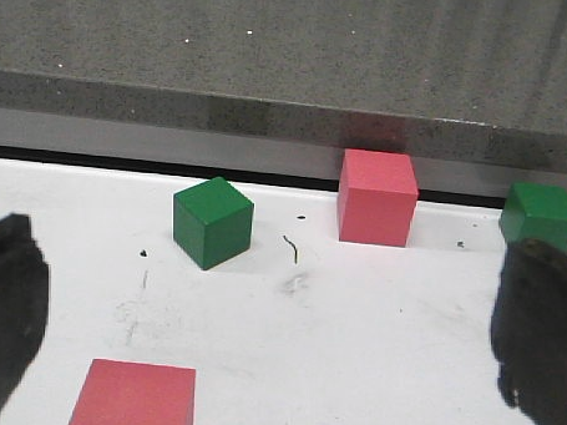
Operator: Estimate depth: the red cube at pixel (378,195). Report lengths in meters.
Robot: 0.509
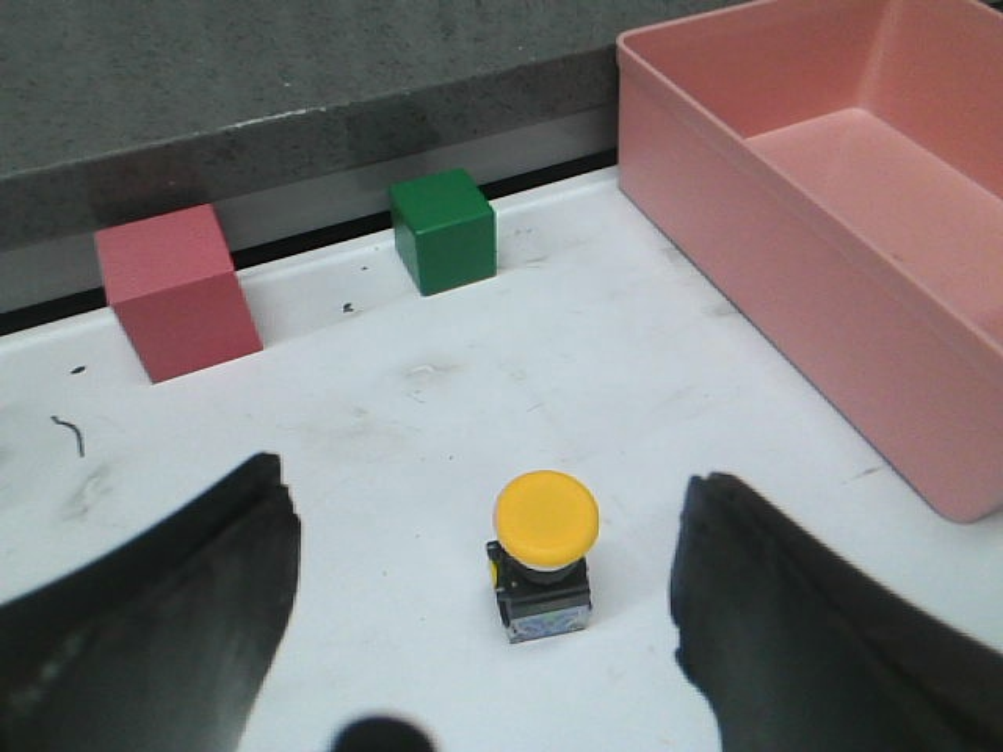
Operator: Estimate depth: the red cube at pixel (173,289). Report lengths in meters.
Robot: 0.371
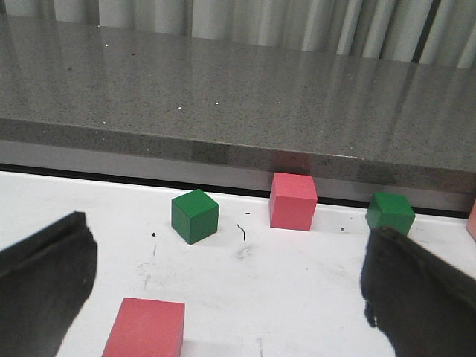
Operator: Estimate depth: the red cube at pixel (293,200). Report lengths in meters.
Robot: 0.511
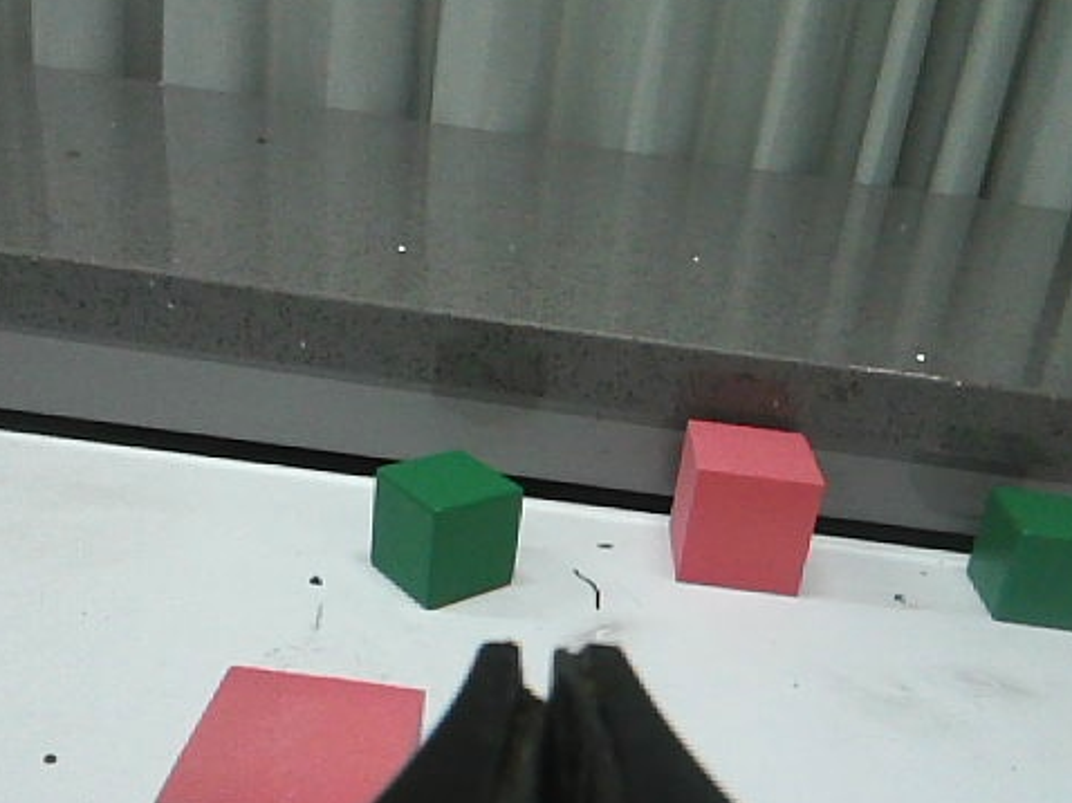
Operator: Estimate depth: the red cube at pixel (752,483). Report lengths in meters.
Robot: 0.500
